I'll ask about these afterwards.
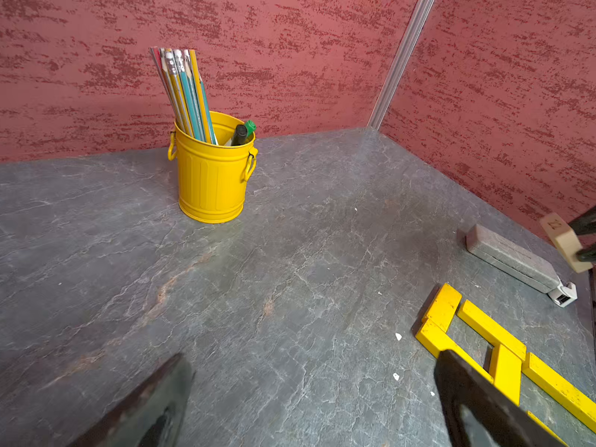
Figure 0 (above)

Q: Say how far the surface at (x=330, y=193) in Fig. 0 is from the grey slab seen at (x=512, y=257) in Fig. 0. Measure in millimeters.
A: 369 mm.
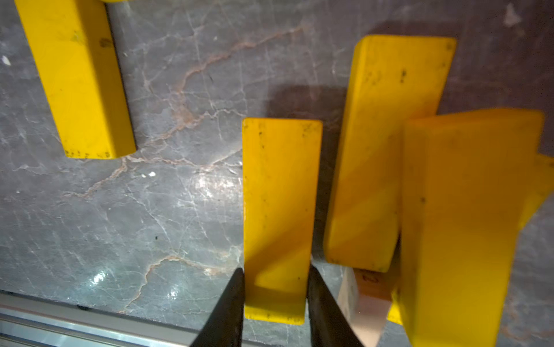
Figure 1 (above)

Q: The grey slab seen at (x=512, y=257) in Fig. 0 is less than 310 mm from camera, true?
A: No.
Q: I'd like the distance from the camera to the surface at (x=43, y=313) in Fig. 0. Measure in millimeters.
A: 244 mm.
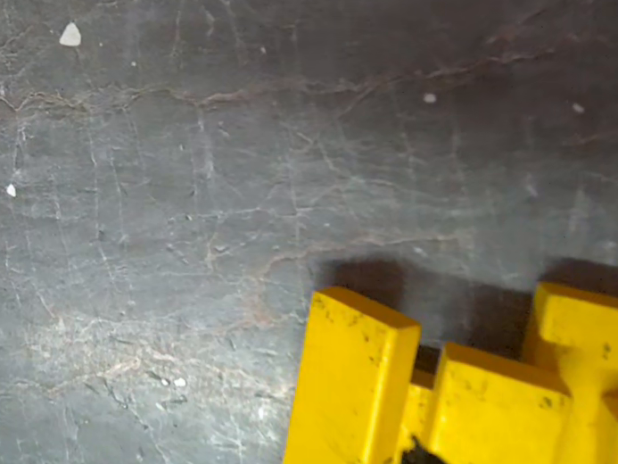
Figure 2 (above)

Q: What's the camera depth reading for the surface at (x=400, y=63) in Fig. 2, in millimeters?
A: 204 mm.
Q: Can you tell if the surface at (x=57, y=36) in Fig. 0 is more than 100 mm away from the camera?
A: Yes.
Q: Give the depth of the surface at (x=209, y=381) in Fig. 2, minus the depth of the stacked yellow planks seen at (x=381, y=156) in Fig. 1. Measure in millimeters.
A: 149 mm.
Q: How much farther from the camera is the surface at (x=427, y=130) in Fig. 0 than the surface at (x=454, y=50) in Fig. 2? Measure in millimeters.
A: 600 mm.
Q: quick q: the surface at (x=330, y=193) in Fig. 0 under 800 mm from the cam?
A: Yes.
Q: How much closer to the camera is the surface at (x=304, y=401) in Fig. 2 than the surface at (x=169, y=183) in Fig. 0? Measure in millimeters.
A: 205 mm.
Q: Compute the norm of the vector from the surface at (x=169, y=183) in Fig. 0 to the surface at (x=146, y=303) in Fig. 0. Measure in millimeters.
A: 199 mm.
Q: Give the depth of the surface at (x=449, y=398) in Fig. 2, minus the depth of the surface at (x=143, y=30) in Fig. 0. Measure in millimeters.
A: -178 mm.
